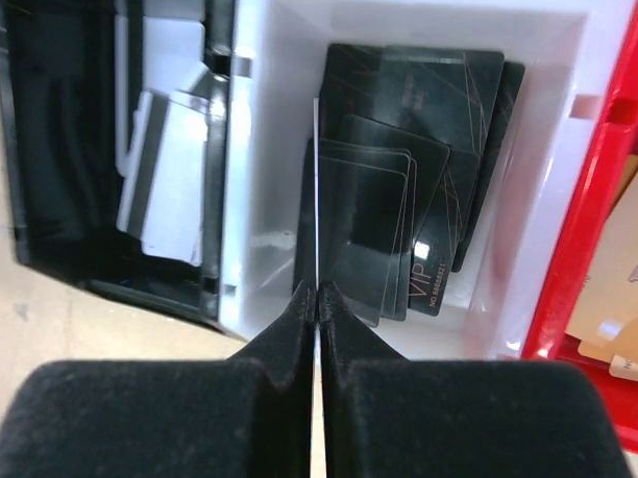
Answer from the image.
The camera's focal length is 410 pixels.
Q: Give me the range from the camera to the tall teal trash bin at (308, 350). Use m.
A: not in this picture
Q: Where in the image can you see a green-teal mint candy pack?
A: green-teal mint candy pack not found
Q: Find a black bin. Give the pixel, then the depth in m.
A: (43, 146), 0.205 m
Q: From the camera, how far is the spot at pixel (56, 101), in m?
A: 0.207
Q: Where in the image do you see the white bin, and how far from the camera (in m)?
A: (263, 52), 0.147 m
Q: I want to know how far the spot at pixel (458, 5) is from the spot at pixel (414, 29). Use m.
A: 0.033
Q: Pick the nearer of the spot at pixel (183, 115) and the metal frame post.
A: not in this picture
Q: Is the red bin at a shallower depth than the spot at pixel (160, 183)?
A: yes
